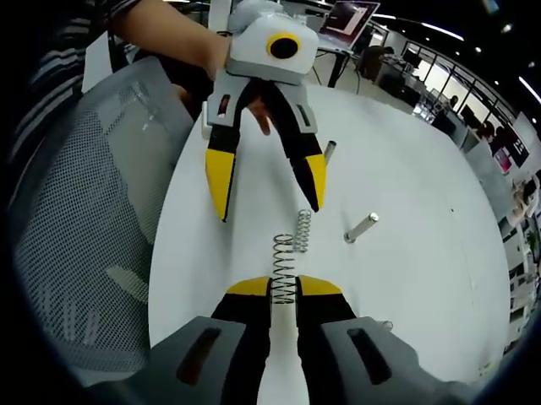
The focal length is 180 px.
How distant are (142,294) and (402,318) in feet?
1.137

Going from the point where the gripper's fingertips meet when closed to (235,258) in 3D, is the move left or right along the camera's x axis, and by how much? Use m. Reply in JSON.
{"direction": "left", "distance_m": 0.049}

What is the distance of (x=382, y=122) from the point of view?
1.443 ft

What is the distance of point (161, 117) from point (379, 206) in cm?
38.8

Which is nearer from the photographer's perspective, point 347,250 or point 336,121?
point 347,250

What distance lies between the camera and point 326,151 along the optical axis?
0.234m

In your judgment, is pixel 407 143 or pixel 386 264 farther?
pixel 407 143

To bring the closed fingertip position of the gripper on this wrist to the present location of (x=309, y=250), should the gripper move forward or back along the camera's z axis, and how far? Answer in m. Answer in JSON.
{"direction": "forward", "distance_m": 0.073}

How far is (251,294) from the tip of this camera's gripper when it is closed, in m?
0.049

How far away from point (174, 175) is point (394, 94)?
5386 mm

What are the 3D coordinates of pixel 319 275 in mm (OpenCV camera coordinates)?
(47, 85, 182)

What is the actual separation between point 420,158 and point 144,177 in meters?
0.628

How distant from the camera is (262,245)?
0.194 m

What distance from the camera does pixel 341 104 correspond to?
17.71 inches

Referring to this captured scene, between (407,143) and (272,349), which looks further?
(407,143)

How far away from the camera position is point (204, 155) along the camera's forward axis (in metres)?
0.259

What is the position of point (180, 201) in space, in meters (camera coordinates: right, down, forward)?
(-0.126, 0.003, 0.209)

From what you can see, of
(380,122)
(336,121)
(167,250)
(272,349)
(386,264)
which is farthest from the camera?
(380,122)

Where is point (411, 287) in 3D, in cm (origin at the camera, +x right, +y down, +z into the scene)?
(19.1, 12.6, 17.9)

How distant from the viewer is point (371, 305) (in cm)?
16.5

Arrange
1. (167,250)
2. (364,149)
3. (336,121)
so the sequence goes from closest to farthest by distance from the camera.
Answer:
(167,250), (364,149), (336,121)

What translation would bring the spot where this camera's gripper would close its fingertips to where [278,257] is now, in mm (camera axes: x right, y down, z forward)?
(-3, 2, 63)

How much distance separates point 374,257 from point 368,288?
1.69 inches

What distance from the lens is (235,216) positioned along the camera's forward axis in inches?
8.24

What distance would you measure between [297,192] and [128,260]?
9.85 inches

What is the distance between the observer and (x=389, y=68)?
302.0 centimetres

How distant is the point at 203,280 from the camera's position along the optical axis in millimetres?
161
